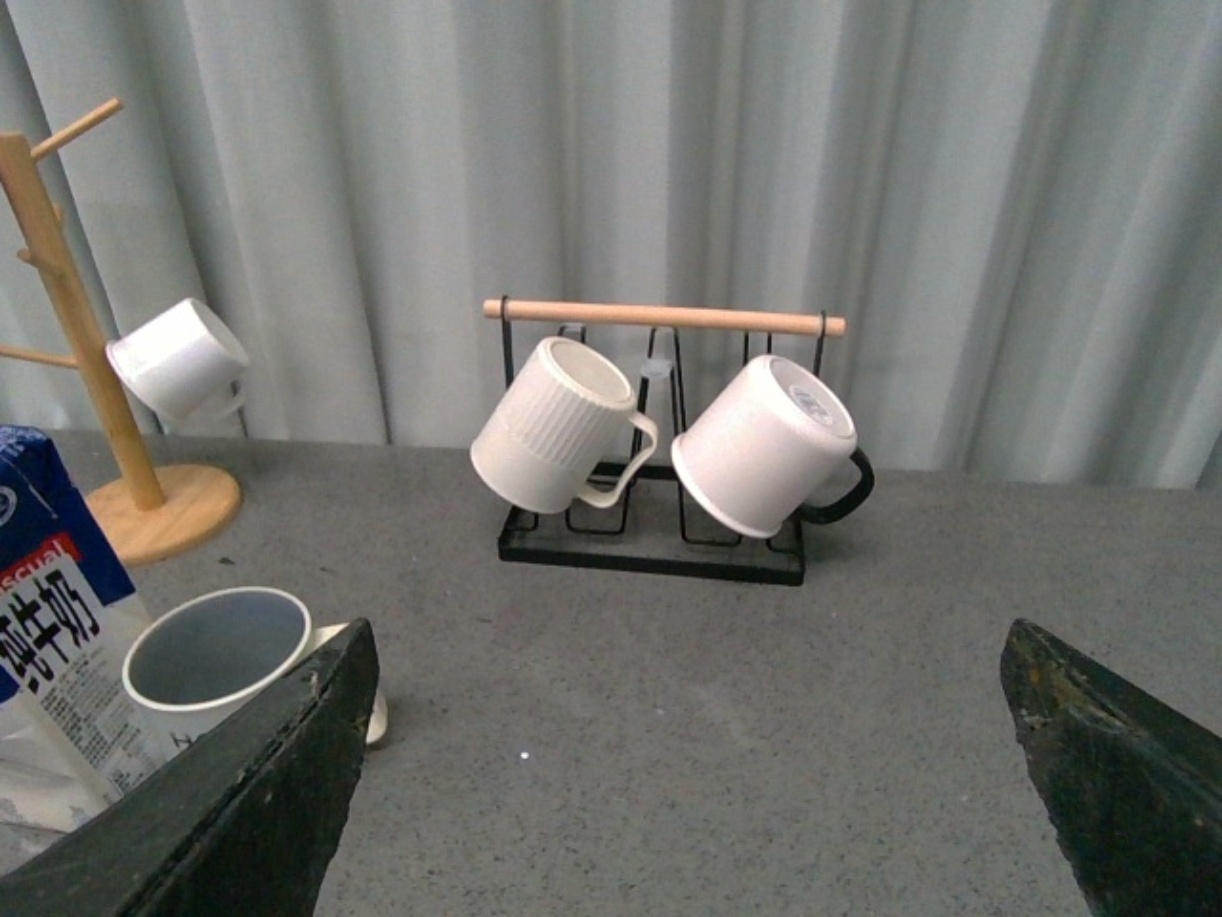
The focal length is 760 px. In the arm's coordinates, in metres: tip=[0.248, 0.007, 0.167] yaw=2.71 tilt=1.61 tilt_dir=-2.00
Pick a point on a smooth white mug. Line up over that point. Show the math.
Smooth white mug: pixel (214, 650)
Spot straight below the gripper: below the image
Error right in the image ≈ -0.218 m
Error up in the image ≈ 0.219 m
Image right, in the arm's axes = (cos(yaw), sin(yaw)) = (cos(2.71), sin(2.71)) = (-0.908, 0.418)
Image up, in the arm's axes = (-sin(yaw), cos(yaw)) = (-0.418, -0.908)
Move = error right · image right + error up · image up = -0.218 · (-0.908, 0.418) + 0.219 · (-0.418, -0.908) = (0.106, -0.290) m
Target = tip + move = (0.248, 0.007) + (0.106, -0.290) = (0.354, -0.283) m
Length of the move = √(0.106² + (-0.290)²) = 0.309 m
Lined up to begin with (within 0.02 m)? 0.309 ≥ 0.02, so no
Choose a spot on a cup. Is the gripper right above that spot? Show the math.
Cup: pixel (562, 415)
Spot straight below the gripper: below the image
Error right in the image ≈ -0.046 m
Error up in the image ≈ 0.364 m
Image right, in the arm's axes = (cos(yaw), sin(yaw)) = (cos(2.71), sin(2.71)) = (-0.908, 0.418)
Image up, in the arm's axes = (-sin(yaw), cos(yaw)) = (-0.418, -0.908)
Move = error right · image right + error up · image up = -0.046 · (-0.908, 0.418) + 0.364 · (-0.418, -0.908) = (-0.110, -0.350) m
Target = tip + move = (0.248, 0.007) + (-0.110, -0.350) = (0.138, -0.343) m
Length of the move = √((-0.110)² + (-0.350)²) = 0.367 m
Lined up (within 0.02 m)? 0.367 ≥ 0.02, so no
